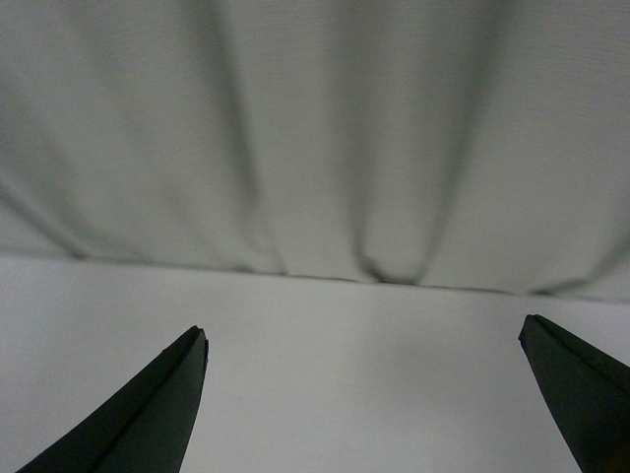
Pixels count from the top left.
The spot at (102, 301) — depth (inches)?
15.2

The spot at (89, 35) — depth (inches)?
7.3

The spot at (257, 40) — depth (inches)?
6.3

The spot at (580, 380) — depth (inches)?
3.2

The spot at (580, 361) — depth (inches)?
3.1

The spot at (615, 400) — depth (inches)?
2.9

